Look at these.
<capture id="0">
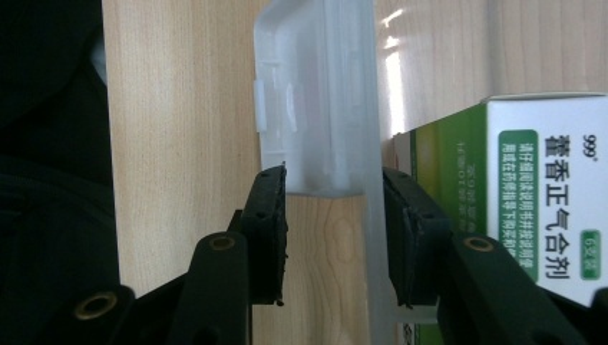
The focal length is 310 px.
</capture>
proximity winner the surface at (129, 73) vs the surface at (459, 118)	surface at (459, 118)
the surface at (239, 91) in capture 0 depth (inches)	6.7
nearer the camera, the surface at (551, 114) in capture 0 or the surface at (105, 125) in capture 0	surface at (551, 114) in capture 0
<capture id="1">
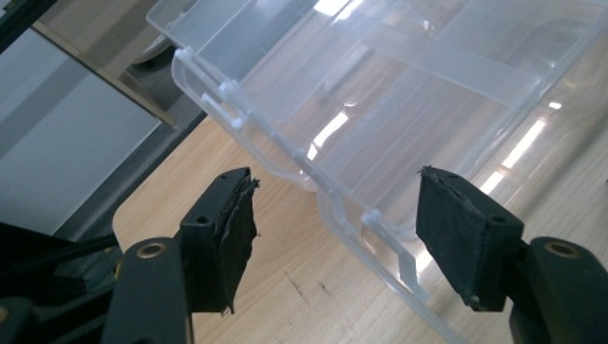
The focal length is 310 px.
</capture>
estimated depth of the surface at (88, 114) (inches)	45.9
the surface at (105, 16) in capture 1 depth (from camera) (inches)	42.1
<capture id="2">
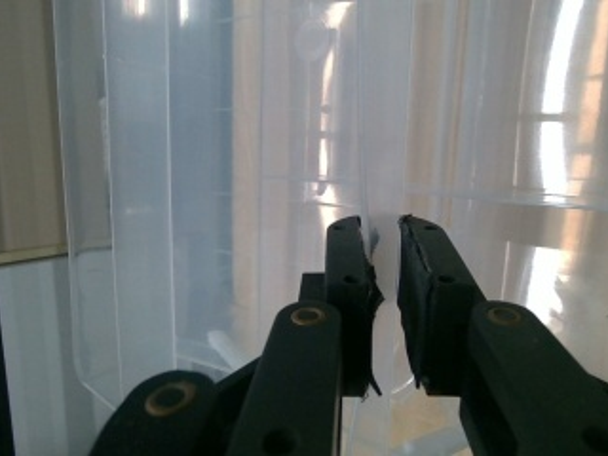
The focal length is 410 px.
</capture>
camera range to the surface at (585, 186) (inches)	8.6
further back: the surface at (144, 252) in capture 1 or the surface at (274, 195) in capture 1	surface at (274, 195) in capture 1
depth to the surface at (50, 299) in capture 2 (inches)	45.8
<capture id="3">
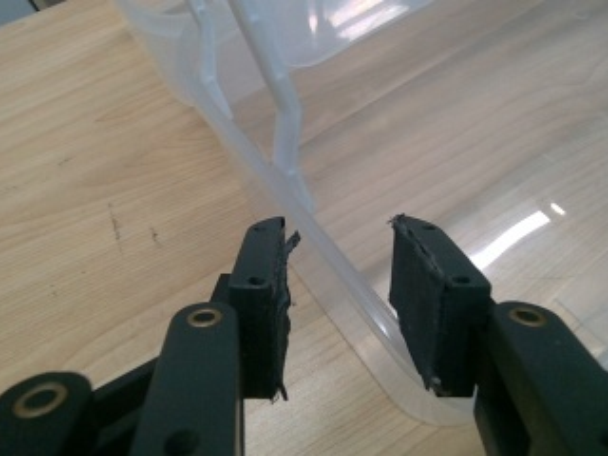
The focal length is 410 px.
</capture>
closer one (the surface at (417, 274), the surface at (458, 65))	surface at (417, 274)
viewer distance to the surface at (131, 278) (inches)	9.0
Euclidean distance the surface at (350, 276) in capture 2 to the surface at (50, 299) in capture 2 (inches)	51.0
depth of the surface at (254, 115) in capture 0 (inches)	6.7
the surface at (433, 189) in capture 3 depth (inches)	9.3
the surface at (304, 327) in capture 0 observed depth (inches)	6.8
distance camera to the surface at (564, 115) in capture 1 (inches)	10.7
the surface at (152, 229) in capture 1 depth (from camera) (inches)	15.8
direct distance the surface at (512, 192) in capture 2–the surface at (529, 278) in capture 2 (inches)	2.1
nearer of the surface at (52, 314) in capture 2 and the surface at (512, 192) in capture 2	surface at (512, 192) in capture 2
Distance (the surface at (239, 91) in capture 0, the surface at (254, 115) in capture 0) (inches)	0.6
